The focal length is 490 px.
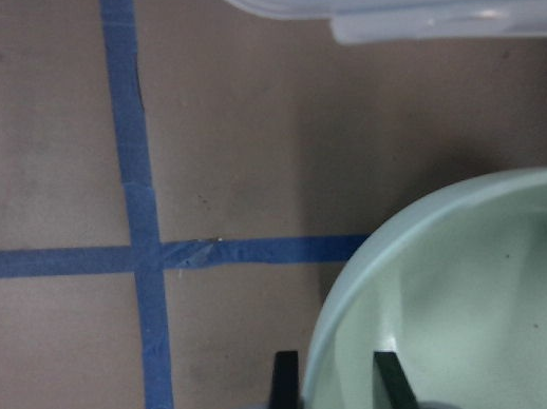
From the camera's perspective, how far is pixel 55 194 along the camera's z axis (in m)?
0.17

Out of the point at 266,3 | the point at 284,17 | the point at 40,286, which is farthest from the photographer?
the point at 40,286

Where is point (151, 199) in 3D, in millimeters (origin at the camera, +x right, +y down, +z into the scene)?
(-42, -2, 170)

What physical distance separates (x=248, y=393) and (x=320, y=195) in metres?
0.08

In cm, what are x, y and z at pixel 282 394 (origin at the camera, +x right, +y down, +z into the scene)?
(0.2, 4.7, 12.1)

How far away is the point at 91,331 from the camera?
18.3 centimetres

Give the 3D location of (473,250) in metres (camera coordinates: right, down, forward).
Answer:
(0.069, 0.016, 0.167)

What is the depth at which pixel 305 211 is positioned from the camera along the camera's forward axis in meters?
0.17

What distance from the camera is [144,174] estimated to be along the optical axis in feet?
0.55

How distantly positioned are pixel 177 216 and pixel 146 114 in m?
0.04

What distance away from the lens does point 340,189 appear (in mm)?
171

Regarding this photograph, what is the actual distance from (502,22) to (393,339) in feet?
0.39

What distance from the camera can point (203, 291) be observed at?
180 mm

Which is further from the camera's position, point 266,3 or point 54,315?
point 54,315

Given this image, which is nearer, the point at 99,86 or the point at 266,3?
the point at 266,3

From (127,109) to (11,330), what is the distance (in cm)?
9.2

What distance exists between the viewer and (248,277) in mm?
179

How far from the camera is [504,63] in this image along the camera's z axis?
0.16m

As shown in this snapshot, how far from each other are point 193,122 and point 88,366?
10.0cm

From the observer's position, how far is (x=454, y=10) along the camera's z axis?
0.09 metres

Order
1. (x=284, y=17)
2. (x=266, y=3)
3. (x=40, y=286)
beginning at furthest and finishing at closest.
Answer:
(x=40, y=286) → (x=284, y=17) → (x=266, y=3)

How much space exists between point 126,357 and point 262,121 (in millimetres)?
102

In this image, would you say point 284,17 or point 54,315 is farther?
point 54,315
